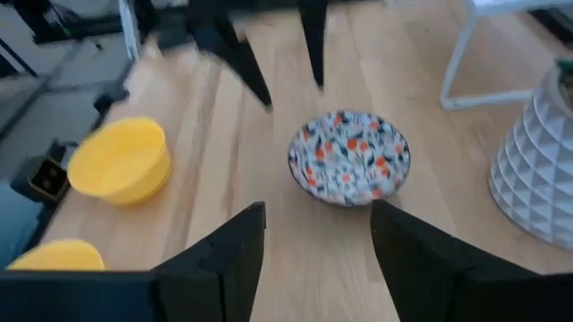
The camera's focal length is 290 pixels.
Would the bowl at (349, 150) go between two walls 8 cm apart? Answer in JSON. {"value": false}
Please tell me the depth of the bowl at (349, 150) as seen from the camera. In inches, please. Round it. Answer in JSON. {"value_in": 13}
